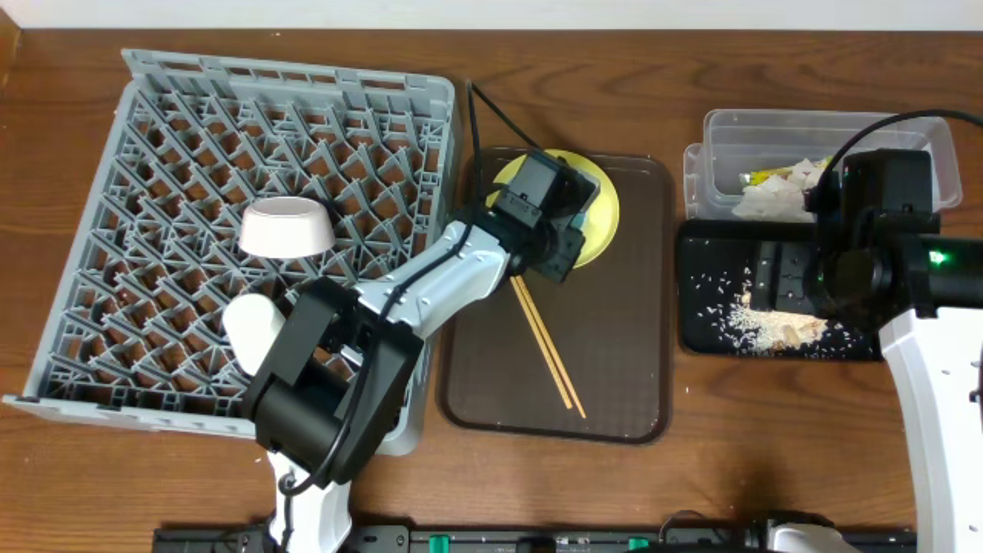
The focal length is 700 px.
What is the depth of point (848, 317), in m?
0.644
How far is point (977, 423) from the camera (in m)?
0.424
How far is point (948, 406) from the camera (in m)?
0.431
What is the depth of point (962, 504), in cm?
40.9
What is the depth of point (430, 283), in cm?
55.0
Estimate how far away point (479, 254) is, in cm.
61.2
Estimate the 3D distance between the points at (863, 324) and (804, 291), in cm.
6.4
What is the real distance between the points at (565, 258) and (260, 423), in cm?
42.1
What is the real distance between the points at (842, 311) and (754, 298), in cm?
9.1
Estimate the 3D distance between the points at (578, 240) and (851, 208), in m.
0.311
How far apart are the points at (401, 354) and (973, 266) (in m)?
0.384
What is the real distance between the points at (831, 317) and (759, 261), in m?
0.081
